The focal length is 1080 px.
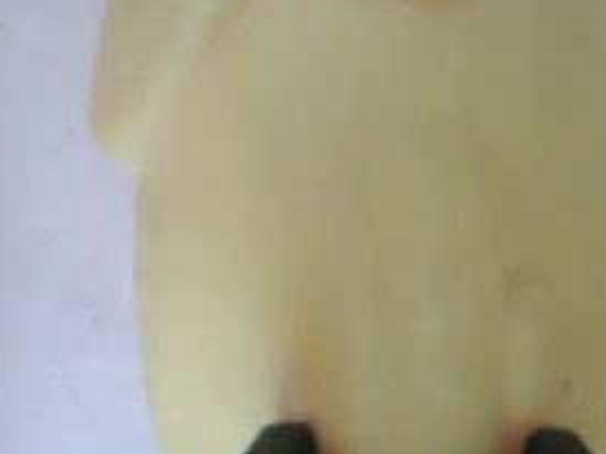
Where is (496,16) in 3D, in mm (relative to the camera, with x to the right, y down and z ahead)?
(21, -22, 114)

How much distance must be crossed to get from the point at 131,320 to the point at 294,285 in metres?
0.090

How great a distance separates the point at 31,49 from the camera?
0.182m

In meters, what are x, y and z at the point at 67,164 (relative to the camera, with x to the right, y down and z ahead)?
(-0.039, -0.011, 0.188)

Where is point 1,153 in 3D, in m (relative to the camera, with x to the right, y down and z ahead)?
(-0.050, -0.012, 0.186)

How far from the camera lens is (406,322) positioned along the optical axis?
0.107 metres

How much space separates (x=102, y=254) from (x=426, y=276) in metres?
0.097

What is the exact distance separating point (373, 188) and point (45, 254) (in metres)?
0.097

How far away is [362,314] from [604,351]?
0.104ft

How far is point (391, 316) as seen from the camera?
4.20 inches

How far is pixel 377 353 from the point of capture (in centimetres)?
10.7

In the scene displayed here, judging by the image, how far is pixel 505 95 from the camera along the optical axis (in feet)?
0.371

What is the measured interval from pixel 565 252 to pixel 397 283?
0.071ft

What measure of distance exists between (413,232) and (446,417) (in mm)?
19

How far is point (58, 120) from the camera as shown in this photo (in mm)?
186

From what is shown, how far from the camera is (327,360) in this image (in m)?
0.109

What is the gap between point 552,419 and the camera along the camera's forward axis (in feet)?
0.373

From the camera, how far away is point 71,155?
7.37 inches
